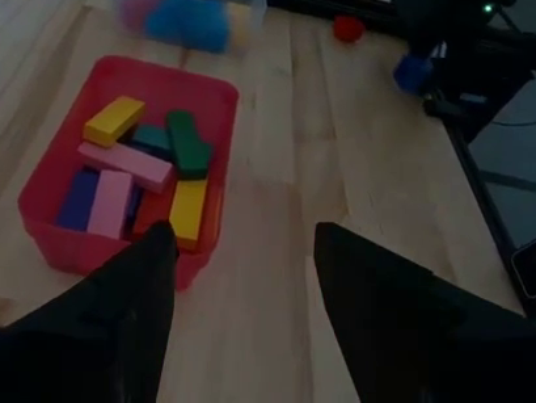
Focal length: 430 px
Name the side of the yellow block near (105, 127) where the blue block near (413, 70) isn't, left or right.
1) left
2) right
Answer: 1
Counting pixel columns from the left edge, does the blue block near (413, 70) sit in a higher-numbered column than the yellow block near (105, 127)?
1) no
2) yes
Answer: 2
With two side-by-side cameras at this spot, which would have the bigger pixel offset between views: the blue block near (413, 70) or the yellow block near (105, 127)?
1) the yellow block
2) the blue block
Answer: 1
